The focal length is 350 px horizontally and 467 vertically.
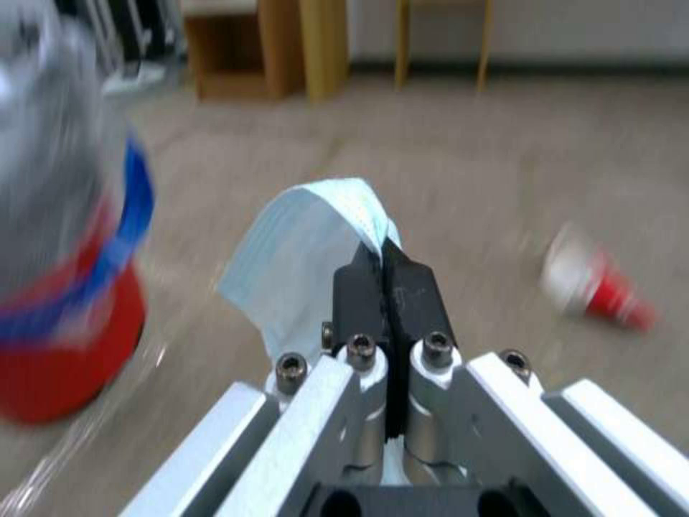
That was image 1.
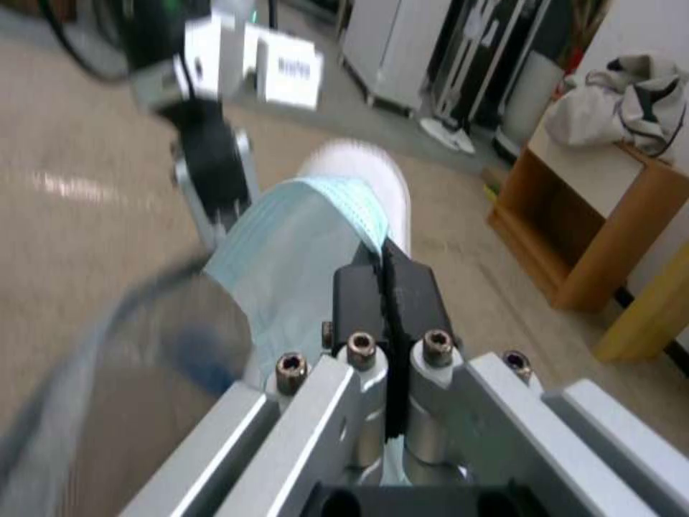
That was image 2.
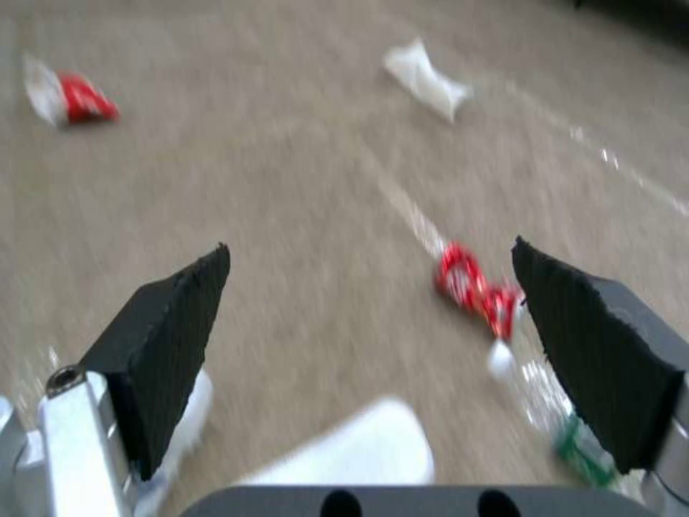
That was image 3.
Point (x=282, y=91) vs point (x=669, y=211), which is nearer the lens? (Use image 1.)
point (x=669, y=211)
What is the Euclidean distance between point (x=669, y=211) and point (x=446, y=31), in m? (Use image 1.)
approx. 1.08 meters
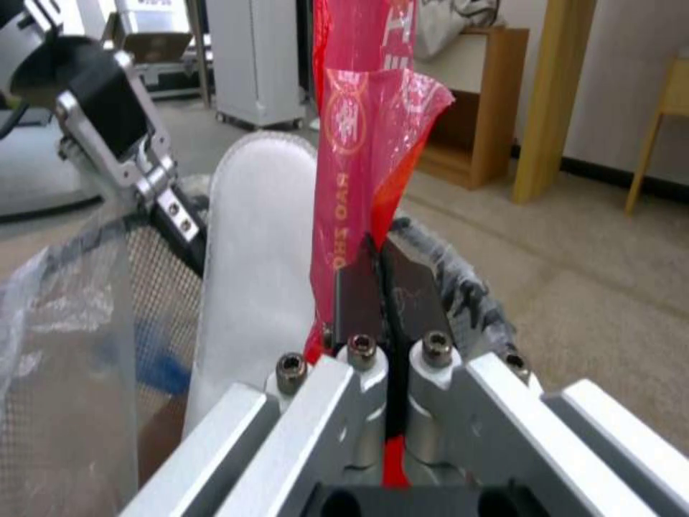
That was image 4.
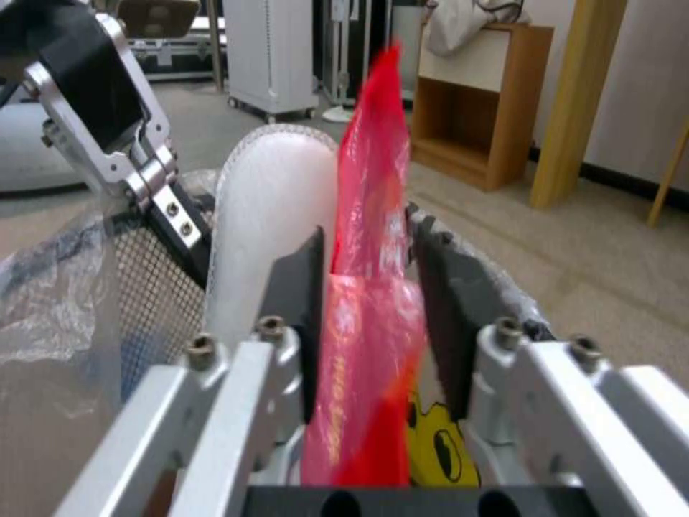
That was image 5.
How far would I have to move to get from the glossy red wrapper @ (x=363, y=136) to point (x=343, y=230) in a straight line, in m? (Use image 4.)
approx. 0.03 meters
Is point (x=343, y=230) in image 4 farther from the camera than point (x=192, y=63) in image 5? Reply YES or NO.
NO
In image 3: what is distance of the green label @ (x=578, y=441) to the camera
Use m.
approx. 0.36 meters
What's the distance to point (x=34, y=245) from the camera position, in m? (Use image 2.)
approx. 0.64 meters
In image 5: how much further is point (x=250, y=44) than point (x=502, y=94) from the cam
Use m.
approx. 0.74 meters
